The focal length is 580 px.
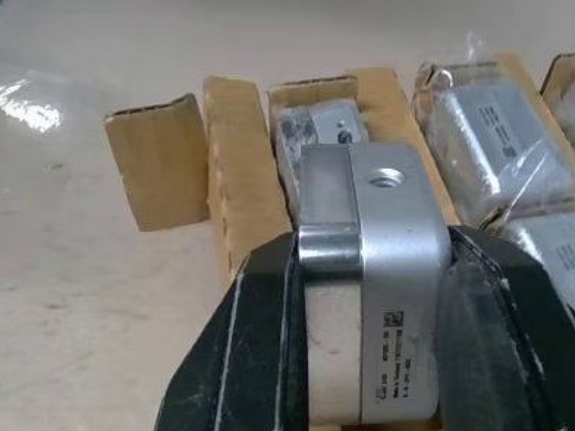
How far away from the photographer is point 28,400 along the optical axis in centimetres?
15.1

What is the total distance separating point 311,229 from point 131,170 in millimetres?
87

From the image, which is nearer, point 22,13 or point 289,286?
point 289,286

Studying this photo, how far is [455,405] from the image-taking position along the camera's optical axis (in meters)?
0.079

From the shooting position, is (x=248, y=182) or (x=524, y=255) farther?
(x=248, y=182)

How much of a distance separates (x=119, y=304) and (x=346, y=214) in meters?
0.098

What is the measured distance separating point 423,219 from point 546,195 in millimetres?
71

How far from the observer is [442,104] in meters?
0.161

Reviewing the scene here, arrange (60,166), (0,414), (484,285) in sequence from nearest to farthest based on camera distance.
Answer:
(484,285)
(0,414)
(60,166)

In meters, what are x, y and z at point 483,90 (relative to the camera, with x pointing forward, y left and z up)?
(0.160, -0.055, 0.035)

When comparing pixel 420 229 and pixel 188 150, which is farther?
pixel 188 150

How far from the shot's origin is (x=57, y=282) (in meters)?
0.171

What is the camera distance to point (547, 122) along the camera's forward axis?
16.8 centimetres

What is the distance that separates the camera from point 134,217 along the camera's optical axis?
175 millimetres

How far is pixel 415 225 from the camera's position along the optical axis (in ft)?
0.283

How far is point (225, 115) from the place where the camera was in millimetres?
165

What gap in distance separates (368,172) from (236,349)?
44mm

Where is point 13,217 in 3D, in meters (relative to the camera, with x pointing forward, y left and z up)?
(0.185, 0.085, -0.001)

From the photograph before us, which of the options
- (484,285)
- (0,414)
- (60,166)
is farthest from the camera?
(60,166)

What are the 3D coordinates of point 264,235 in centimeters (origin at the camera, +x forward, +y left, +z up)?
(14.2, 0.5, -0.5)

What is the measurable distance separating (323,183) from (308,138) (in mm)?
55

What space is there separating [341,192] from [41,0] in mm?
218

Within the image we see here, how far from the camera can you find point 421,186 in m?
0.095
